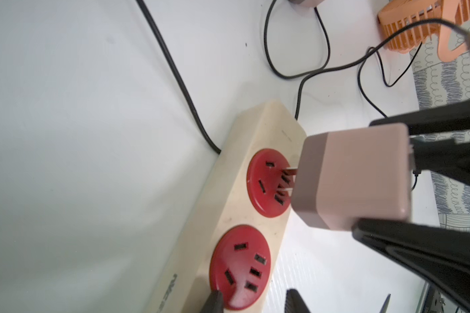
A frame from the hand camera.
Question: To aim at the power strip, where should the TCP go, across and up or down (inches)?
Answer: Move 0.3 inches to the right and 2.1 inches up to align with the power strip.

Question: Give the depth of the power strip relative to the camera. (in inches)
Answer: The camera is 5.0 inches from the power strip.

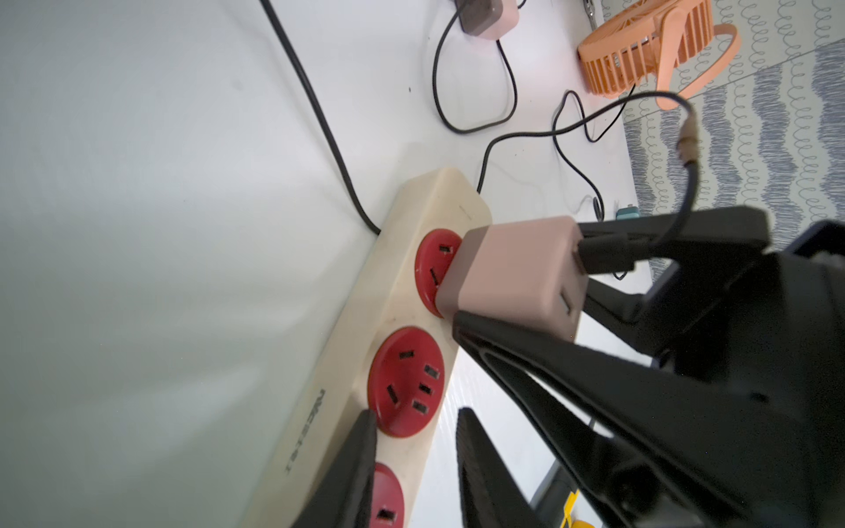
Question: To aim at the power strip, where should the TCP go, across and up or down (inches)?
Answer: Move 0.3 inches to the right and 2.0 inches up to align with the power strip.

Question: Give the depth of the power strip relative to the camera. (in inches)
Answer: The camera is 5.0 inches from the power strip.

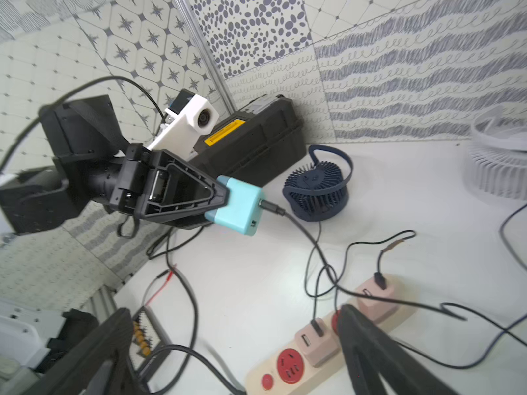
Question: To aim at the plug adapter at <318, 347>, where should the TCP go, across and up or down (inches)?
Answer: Move 4.3 inches to the right and 8.1 inches down to align with the plug adapter at <318, 347>.

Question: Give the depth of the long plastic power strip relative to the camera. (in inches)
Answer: The camera is 11.2 inches from the long plastic power strip.

